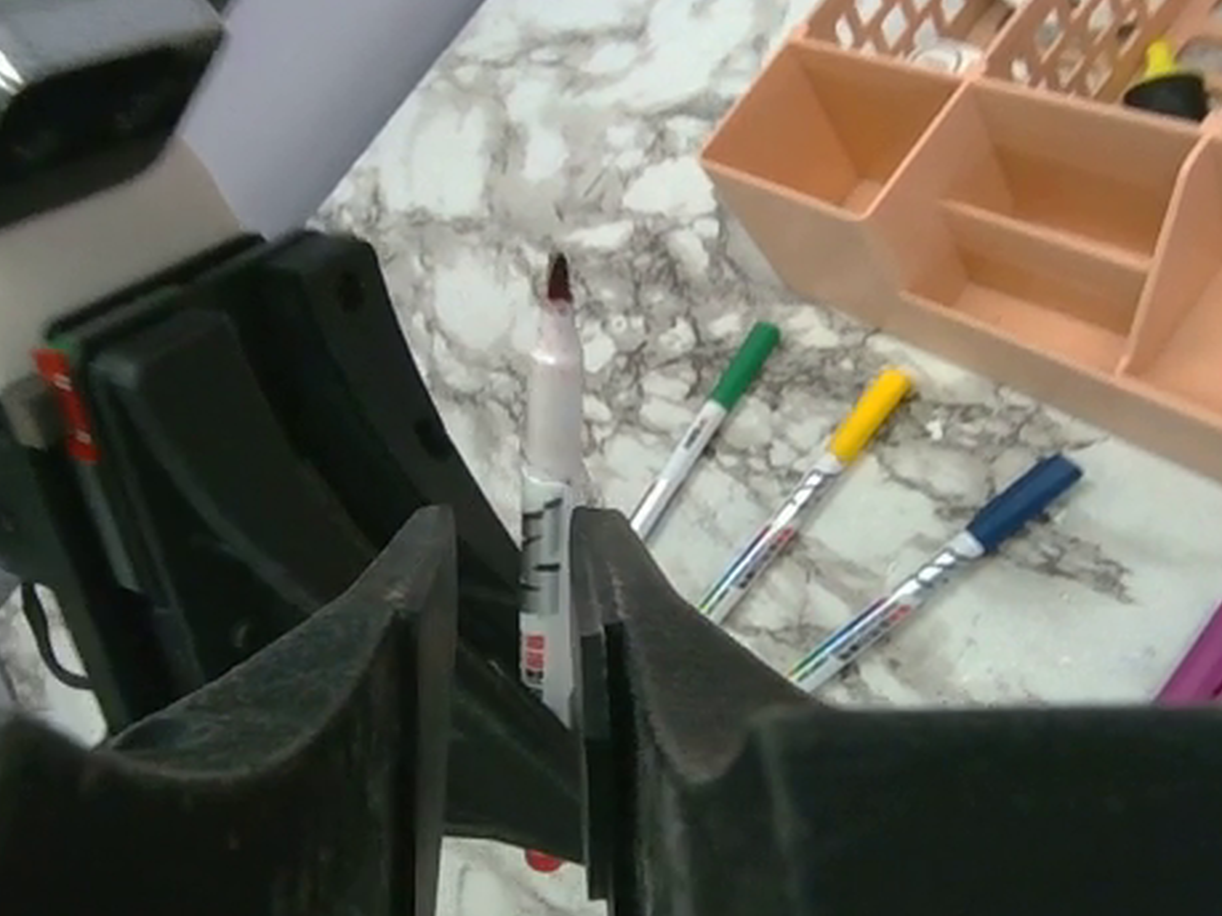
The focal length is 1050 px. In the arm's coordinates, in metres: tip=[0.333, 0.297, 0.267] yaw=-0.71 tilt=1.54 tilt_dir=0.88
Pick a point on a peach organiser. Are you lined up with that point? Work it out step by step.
Peach organiser: at (1194, 286)
Going straight down, the gripper lands at: (946, 873)
Offset right in the picture ≈ 0.124 m
Offset up in the picture ≈ 0.149 m
Picture right, in the arm's axes = (cos(yaw), sin(yaw)) = (cos(-0.71), sin(-0.71)) = (0.758, -0.652)
Picture up, in the arm's axes = (-sin(yaw), cos(yaw)) = (0.652, 0.758)
Move = offset right · picture right + offset up · picture up = 0.124 · (0.758, -0.652) + 0.149 · (0.652, 0.758) = (0.191, 0.032) m
New position = tip + move = (0.333, 0.297) + (0.191, 0.032) = (0.524, 0.329) m
Distance to move = √(0.191² + 0.032²) = 0.194 m
Lined up (within 0.02 m)? 0.194 ≥ 0.02, so no
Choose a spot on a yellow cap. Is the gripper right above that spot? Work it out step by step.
Yellow cap: at (893, 384)
Going straight down, the gripper lands at: (946, 873)
Offset right in the picture ≈ 0.023 m (measured parallel to the ground, though from here the point appears left of the landing spot)
Offset up in the picture ≈ 0.168 m
Picture right, in the arm's axes = (cos(yaw), sin(yaw)) = (cos(-0.71), sin(-0.71)) = (0.758, -0.652)
Picture up, in the arm's axes = (-sin(yaw), cos(yaw)) = (0.652, 0.758)
Move = offset right · picture right + offset up · picture up = 0.023 · (0.758, -0.652) + 0.168 · (0.652, 0.758) = (0.127, 0.112) m
New position = tip + move = (0.333, 0.297) + (0.127, 0.112) = (0.460, 0.409) m
Distance to move = √(0.127² + 0.112²) = 0.169 m
Lined up (within 0.02 m)? 0.169 ≥ 0.02, so no
